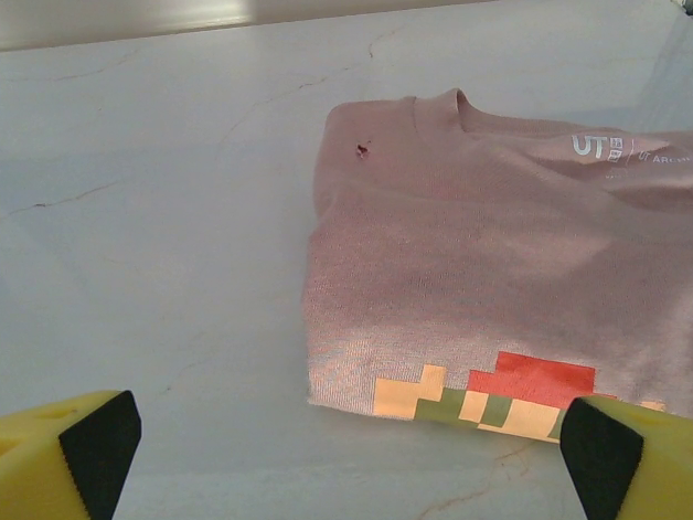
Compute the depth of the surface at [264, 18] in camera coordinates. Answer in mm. 396 mm.
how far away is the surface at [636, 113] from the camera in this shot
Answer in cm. 26.2 cm.
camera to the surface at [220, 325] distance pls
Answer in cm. 19.1 cm.
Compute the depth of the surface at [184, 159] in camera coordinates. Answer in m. 0.273 m.
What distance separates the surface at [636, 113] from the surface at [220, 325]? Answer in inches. 10.6 in.
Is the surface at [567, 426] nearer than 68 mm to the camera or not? No.
